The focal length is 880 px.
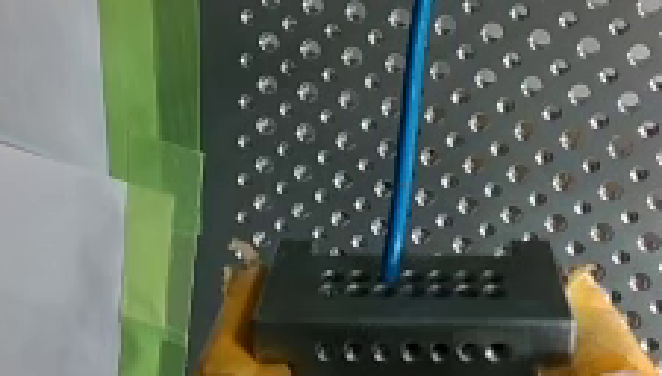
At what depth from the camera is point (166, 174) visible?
44.7 centimetres

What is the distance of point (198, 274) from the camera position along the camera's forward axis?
46.4cm

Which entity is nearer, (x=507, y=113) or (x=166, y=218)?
(x=507, y=113)

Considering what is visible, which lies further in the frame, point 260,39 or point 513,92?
point 260,39

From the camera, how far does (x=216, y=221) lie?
0.448 metres

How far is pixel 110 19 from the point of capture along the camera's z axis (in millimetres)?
424

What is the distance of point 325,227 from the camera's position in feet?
1.403

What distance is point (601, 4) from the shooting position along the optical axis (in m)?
0.346

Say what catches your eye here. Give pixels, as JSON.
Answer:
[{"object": "connector", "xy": [413, 295]}]

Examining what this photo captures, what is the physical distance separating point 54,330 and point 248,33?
0.225 metres

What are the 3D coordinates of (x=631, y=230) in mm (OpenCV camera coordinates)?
(130, 19, 377)

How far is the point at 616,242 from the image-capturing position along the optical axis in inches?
15.01

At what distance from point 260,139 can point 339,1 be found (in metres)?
0.079

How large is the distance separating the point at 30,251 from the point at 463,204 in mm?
249

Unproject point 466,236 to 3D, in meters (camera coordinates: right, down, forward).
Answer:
(0.062, 0.022, 0.405)

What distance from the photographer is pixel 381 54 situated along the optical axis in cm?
38.6

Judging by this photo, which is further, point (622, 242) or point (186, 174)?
point (186, 174)

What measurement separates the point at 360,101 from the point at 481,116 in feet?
0.181
